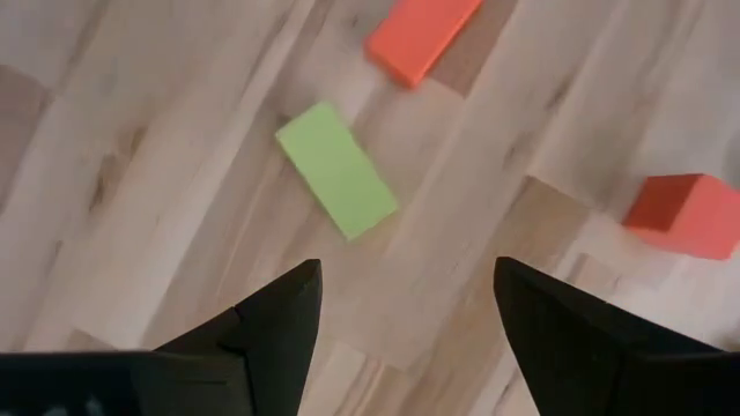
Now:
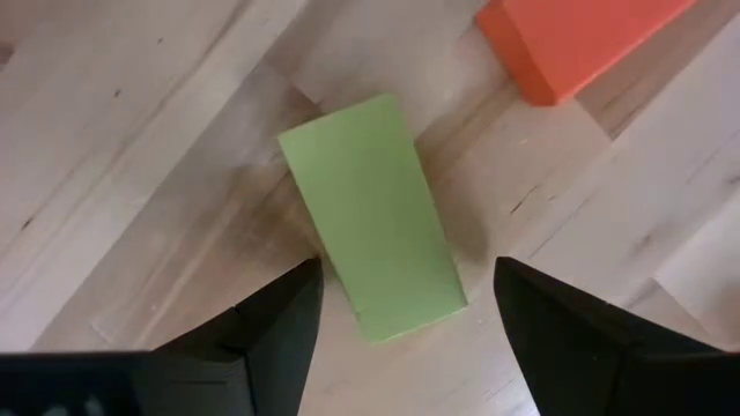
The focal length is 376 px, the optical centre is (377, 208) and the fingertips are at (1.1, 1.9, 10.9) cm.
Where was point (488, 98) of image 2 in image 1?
[383, 94]
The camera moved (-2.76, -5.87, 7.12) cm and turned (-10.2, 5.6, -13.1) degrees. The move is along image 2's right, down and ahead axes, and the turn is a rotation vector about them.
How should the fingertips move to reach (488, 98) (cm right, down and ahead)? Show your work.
Match in image 1: (383, 94)
Lens distortion: small
With the camera's turn undone = (383, 94) rotated by (10.2, -5.6, 13.1) degrees = (381, 17)
Shift in x = 381 - 488 = -107 px
Pixels from centre = 381 - 377 = 4 px
Depth = (focal length * move right - pixels from centre * move ahead) / shift = (376 * (-2.76) - 4 * 7.12) / (-107) = (-1037.76 - 28.48) / (-107) = -1066.24 / (-107) = 10.0 cm
Right of the camera = (x - centre x) * depth / focal length = (488 - 377) * 10.0 / 376 = 3.0 cm
Down from the camera = (y - centre y) * depth / focal length = (98 - 208) * 10.0 / 376 = -2.9 cm
From the fingertips = (right, down, depth) - fingertips = (3.0, -2.9, 10.0) - (1.1, 1.9, 10.9) = (1.9, -4.8, -0.9) cm
Would closing now pinch that exact spot? no
